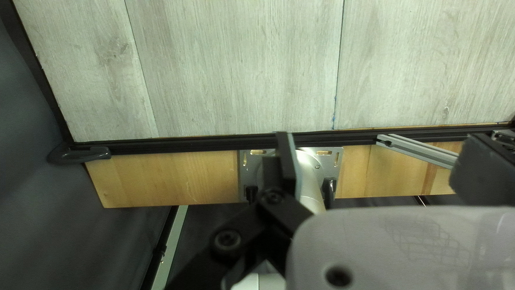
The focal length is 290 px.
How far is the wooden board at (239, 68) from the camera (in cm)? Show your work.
Actual size ≈ 30.4 cm
Edge pixels: (143, 68), (337, 68)
Apparent size = 337 - 143 = 194 px
Distance from the camera = focal length · actual size / apparent size = 290 · 30.4 / 194 = 45.4 cm
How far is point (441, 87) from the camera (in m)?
0.46
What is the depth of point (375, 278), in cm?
6.5
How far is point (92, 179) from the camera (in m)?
0.57
